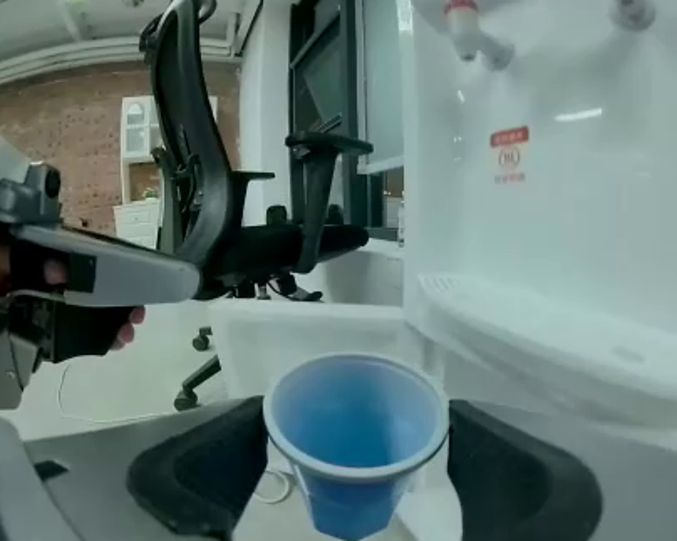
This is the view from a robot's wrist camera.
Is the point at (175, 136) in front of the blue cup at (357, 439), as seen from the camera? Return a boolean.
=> False
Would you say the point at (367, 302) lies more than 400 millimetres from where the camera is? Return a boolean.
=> True
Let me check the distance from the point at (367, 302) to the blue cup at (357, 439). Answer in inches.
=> 31 inches
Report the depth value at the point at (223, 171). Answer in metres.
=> 0.49 metres
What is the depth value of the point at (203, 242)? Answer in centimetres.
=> 50 centimetres
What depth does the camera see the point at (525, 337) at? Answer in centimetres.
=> 11 centimetres
